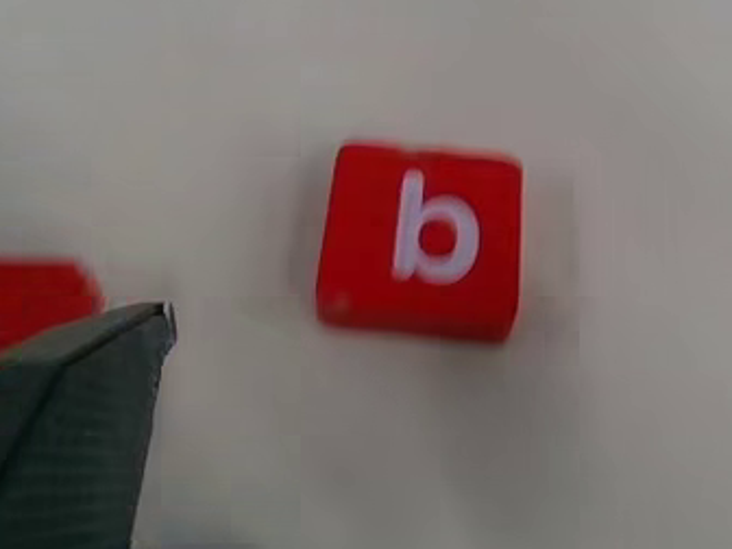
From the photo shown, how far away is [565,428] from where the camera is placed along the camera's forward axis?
0.136 m

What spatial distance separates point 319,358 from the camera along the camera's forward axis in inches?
5.63

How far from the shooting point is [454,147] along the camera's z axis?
16.2 cm

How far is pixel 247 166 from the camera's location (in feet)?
0.530

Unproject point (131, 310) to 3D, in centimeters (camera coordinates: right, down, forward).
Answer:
(-2.7, 0.4, 10.1)

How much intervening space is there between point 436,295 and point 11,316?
2.56 inches

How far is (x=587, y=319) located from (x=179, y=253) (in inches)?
2.81

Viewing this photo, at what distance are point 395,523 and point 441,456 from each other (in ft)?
0.041

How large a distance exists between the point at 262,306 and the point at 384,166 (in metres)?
0.032

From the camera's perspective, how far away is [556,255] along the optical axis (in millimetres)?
151

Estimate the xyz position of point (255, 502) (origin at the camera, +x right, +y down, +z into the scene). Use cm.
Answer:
(-1.6, 3.4, 13.2)

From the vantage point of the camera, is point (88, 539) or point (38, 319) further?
point (38, 319)

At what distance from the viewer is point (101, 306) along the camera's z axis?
14.8cm

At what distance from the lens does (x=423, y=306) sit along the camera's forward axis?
13.7 centimetres

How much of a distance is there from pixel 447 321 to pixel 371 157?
33 mm

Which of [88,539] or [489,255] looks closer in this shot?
[88,539]

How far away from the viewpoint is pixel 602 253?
15.1 cm

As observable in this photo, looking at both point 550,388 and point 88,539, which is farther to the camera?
point 550,388

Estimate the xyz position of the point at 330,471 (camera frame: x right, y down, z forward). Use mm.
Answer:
(-5, 30, 134)

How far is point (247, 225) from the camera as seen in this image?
15.5 centimetres
